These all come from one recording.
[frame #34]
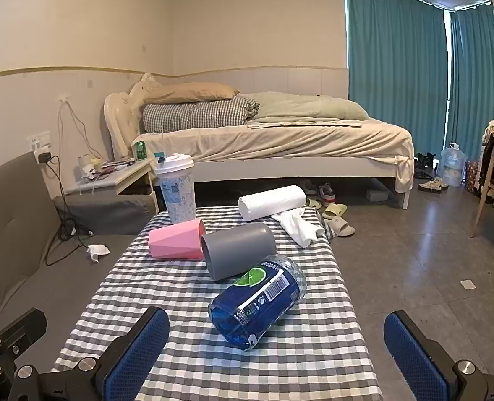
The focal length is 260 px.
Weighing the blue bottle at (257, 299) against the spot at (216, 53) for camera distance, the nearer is the blue bottle at (257, 299).
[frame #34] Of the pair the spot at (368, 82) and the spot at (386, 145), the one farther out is the spot at (368, 82).
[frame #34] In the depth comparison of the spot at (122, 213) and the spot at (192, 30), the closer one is the spot at (122, 213).
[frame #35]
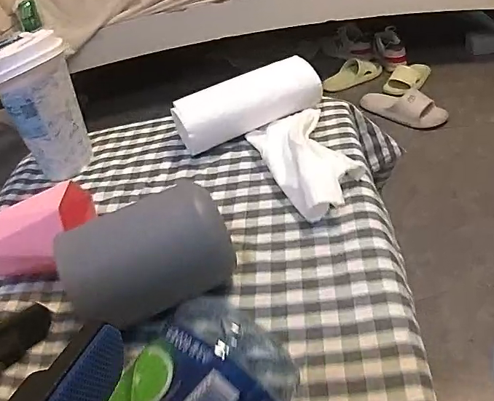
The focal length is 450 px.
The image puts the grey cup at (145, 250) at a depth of 0.25 m.
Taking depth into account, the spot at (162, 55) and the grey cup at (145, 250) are 1.71 m apart.
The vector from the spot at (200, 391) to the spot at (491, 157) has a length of 1.18 m.
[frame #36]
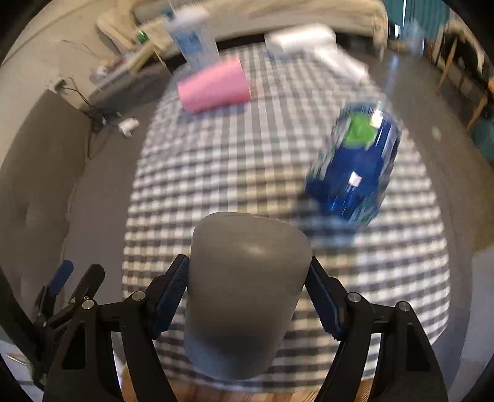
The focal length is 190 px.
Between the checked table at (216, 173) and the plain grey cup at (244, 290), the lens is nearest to the plain grey cup.
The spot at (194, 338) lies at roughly 0.09 m from the camera.
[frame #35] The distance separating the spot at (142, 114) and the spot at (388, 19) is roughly 1.08 m.
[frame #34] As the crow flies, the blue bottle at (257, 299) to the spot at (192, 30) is 3.39 m.
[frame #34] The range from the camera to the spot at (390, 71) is 2.67 m.
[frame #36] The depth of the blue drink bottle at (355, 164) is 0.12 m.
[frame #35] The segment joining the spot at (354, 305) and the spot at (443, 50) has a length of 1.74 m.
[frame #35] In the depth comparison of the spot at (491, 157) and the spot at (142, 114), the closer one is the spot at (491, 157).
